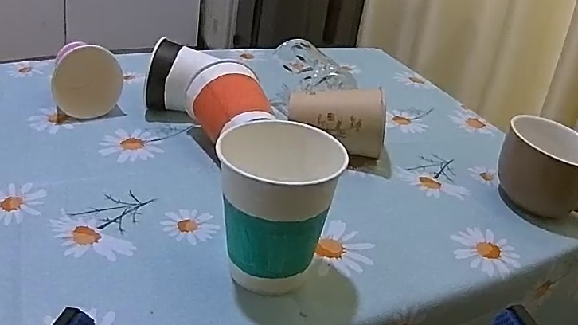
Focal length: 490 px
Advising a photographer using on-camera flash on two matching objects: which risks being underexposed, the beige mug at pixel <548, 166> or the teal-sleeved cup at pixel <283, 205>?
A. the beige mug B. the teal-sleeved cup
A. the beige mug
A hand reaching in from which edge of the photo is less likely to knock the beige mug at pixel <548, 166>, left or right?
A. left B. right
A. left
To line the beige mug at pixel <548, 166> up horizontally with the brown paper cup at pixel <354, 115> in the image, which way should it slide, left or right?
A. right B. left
B. left
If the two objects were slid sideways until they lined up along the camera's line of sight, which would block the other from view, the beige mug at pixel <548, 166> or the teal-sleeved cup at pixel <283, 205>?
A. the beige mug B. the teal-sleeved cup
B. the teal-sleeved cup
